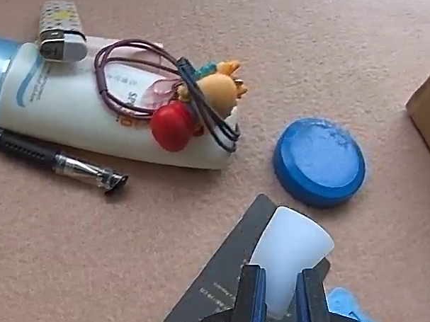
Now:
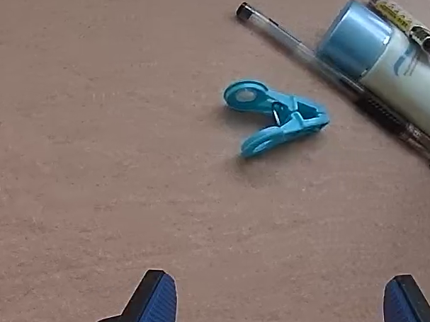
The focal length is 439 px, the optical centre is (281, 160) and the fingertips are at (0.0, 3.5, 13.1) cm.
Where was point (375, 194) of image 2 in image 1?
[22, 256]
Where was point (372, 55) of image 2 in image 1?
out of view
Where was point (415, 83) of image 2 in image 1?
[51, 103]
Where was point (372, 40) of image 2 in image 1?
out of view
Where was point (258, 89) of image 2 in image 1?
out of view
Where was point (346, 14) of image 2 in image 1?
out of view
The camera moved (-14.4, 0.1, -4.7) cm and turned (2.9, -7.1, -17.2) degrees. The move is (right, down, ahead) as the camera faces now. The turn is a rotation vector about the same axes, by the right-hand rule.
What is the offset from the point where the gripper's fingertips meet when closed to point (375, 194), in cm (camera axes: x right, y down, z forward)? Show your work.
Same point in image 1: (22, 256)
Lens distortion: too large to triangulate
Estimated depth ~ 21.6 cm
Right of the camera = (x - centre x) * depth / focal length = (375 - 281) * 21.6 / 439 = 4.6 cm
Down from the camera = (y - centre y) * depth / focal length = (194 - 160) * 21.6 / 439 = 1.7 cm
Offset = (right, down, depth) - fingertips = (4.6, 1.7, 21.6) - (0.0, 3.5, 13.1) = (4.6, -1.8, 8.5) cm
Between the fingers? no
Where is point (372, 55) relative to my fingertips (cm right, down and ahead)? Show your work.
Same point in image 1: out of view, so can't triangulate
Estimated depth ~ 22.6 cm
Right of the camera ~ 4.9 cm
Down from the camera ~ -5.6 cm
Offset = (right, down, depth) - fingertips = (4.9, -5.6, 22.6) - (0.0, 3.5, 13.1) = (4.9, -9.1, 9.5) cm
Between the fingers? no
